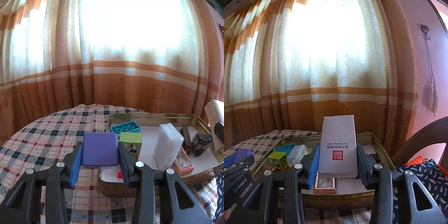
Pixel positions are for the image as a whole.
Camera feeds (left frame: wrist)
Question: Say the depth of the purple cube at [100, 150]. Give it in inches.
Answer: 4.1 inches

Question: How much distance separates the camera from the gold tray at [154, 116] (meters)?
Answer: 0.284 meters

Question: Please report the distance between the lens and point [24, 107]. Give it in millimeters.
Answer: 829 millimeters

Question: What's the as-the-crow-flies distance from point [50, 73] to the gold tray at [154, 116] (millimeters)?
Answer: 649 millimeters

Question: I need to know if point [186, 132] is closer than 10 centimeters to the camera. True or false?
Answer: false

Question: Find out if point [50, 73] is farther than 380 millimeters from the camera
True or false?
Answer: true

